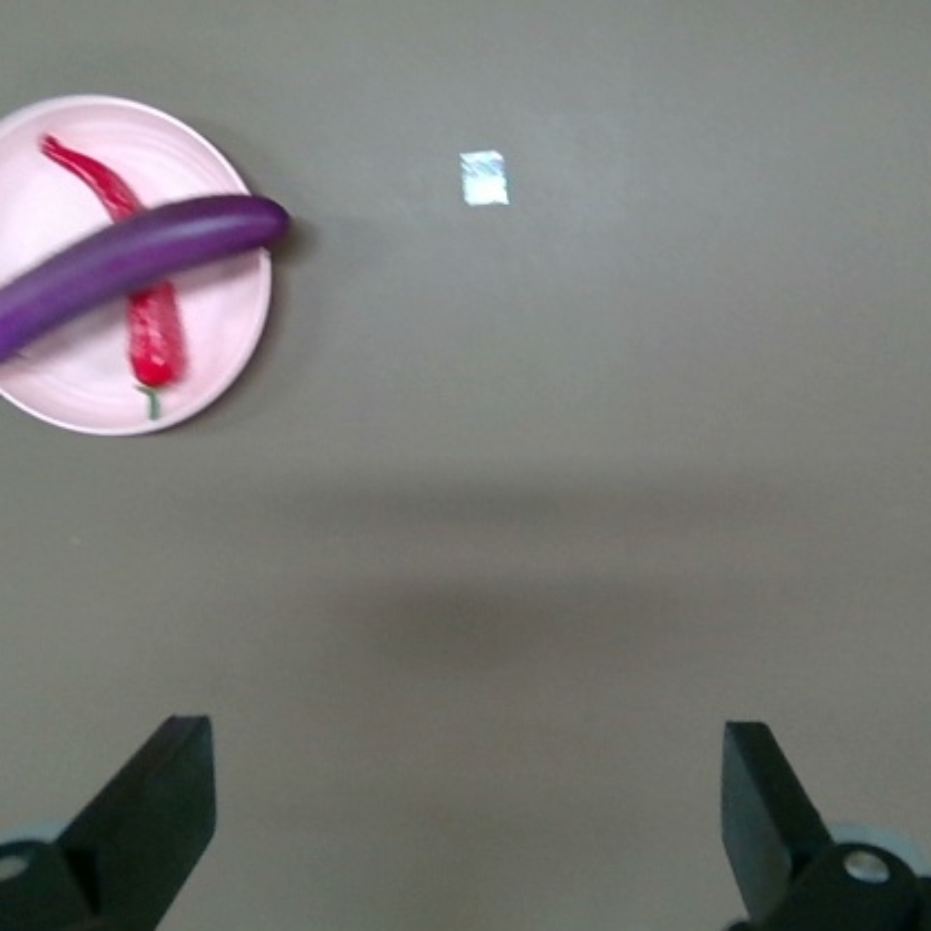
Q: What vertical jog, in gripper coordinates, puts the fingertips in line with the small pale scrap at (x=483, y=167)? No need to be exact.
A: up: 18 centimetres
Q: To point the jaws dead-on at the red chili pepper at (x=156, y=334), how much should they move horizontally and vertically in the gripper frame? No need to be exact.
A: left: 21 centimetres and up: 8 centimetres
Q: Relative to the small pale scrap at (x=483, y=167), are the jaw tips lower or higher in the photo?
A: lower
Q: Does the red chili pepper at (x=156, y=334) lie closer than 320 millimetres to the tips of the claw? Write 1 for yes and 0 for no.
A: 0
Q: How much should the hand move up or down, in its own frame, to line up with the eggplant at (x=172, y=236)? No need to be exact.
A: up: 13 centimetres
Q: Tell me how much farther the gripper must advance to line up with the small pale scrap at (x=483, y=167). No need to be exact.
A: 38 centimetres
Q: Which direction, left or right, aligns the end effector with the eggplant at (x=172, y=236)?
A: left
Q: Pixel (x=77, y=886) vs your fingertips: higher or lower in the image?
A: lower
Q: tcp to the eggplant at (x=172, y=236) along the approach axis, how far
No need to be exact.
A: 33 centimetres
